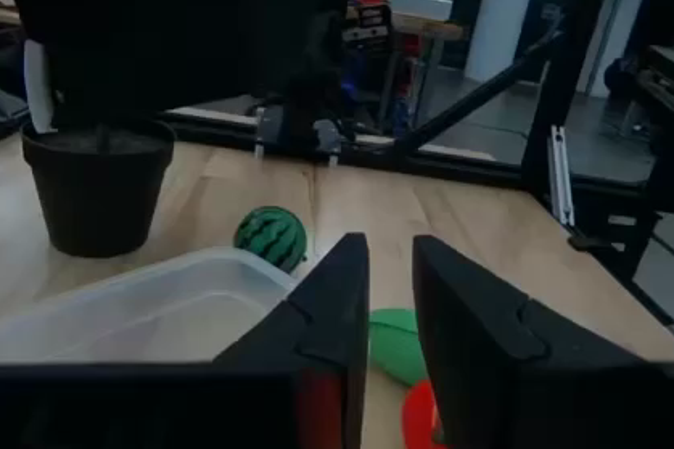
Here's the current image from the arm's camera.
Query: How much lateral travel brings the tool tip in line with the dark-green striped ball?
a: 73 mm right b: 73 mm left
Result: b
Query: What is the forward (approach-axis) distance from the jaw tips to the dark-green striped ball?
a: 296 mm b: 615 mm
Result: a
